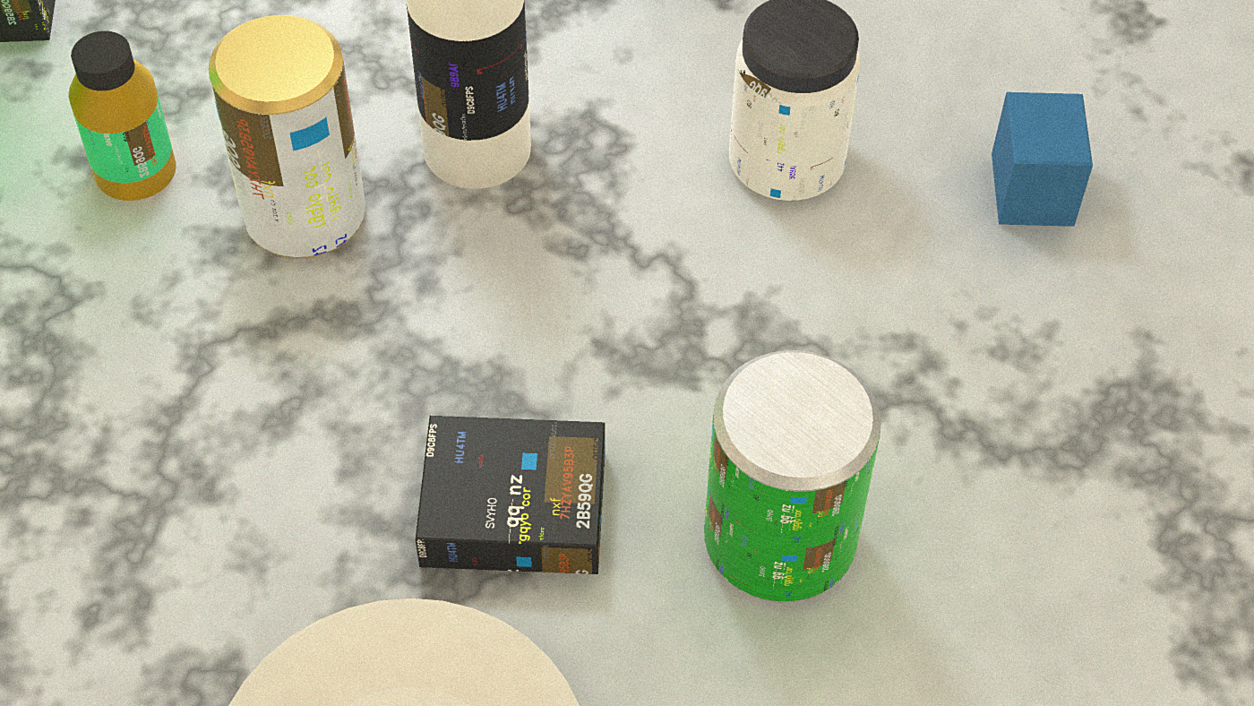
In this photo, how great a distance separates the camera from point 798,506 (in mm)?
873

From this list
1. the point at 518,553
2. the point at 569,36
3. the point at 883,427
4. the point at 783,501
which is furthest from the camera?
the point at 569,36

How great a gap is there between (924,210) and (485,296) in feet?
0.800

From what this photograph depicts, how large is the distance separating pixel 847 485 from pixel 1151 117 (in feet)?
1.240

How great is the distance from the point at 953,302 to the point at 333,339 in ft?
1.066

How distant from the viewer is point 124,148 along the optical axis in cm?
105.4

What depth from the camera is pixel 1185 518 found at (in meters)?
0.979

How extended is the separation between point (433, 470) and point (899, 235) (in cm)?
29.4

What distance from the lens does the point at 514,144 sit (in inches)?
42.54

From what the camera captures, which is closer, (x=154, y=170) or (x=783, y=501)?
(x=783, y=501)

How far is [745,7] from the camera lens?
1176 millimetres

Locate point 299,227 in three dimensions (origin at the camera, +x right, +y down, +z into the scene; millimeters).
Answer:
(-170, -65, 1040)

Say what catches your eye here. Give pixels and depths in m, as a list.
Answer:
- bottle [119, 118]: 1.036 m
- can [288, 134]: 0.982 m

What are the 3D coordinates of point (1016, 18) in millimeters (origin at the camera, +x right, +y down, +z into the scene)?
(228, -196, 1173)

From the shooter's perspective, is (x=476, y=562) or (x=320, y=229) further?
(x=320, y=229)

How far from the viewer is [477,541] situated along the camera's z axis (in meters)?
0.936

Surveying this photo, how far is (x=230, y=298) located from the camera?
1.051 meters

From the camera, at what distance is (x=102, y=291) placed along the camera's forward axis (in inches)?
41.44
